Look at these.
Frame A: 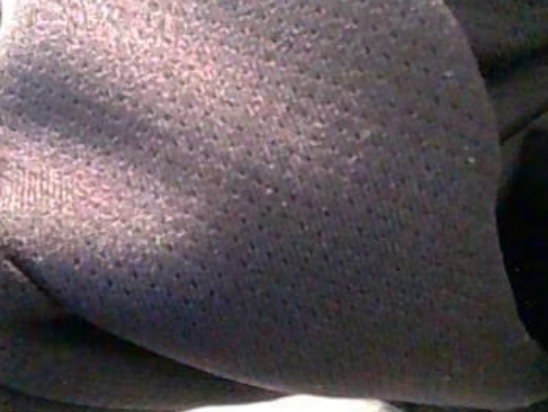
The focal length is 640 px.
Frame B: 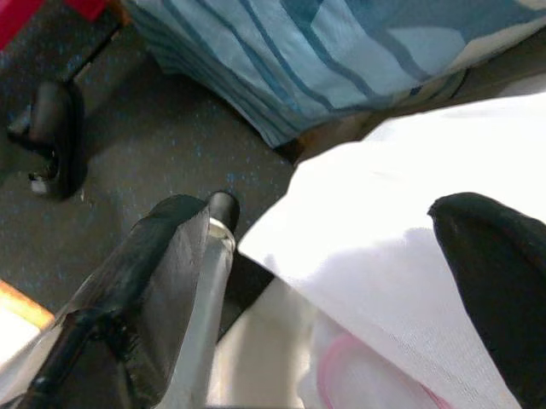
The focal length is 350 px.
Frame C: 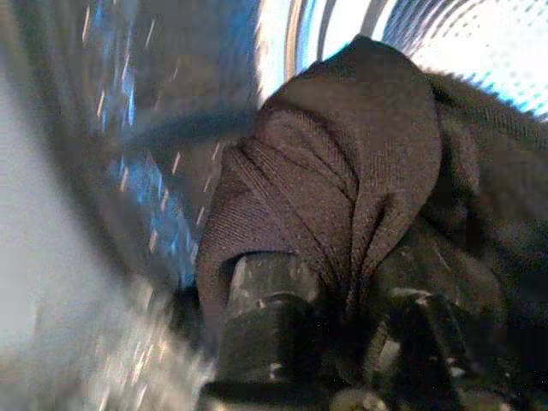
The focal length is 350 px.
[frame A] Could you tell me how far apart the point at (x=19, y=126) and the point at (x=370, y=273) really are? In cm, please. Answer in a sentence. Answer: Between the point at (x=19, y=126) and the point at (x=370, y=273), the distance is 3.5 centimetres.
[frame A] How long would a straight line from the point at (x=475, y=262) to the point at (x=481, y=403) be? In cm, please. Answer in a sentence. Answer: The estimated distance from the point at (x=481, y=403) to the point at (x=475, y=262) is 1.8 centimetres.
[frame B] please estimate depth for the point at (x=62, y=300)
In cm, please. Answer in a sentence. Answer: In camera coordinates, the point at (x=62, y=300) has a depth of 62.2 centimetres.
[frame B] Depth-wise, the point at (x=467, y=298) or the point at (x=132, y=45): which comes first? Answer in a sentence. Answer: Checking the point at (x=467, y=298) against the point at (x=132, y=45), the one with less depth is the point at (x=467, y=298).
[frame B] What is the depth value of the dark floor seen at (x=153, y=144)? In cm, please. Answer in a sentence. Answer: The distance between the lens and the dark floor seen at (x=153, y=144) is 61.2 centimetres.
